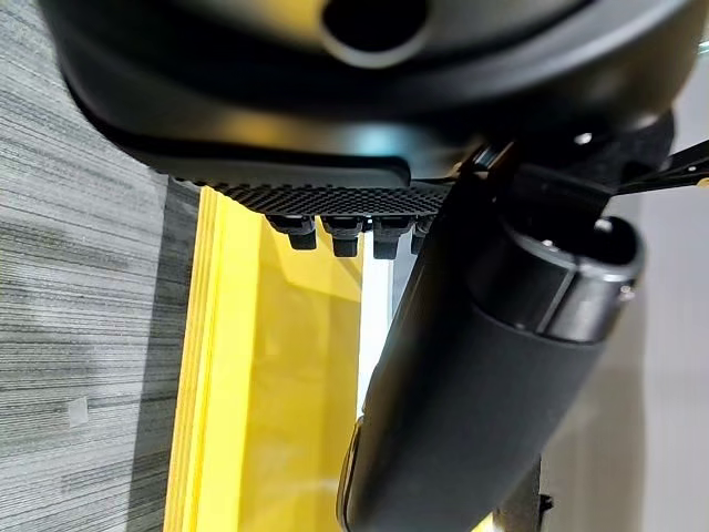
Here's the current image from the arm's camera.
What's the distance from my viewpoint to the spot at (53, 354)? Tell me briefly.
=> Roughly 489 millimeters.
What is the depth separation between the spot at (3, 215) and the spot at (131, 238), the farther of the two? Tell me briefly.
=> Around 136 millimeters, I think.
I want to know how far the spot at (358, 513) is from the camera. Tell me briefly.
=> About 86 millimeters.
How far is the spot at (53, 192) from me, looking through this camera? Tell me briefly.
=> The spot at (53, 192) sits about 480 millimeters away.
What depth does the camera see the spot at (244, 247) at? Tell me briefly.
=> I'd estimate 536 millimeters.
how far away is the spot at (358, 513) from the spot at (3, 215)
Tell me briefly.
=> Roughly 612 millimeters in a straight line.
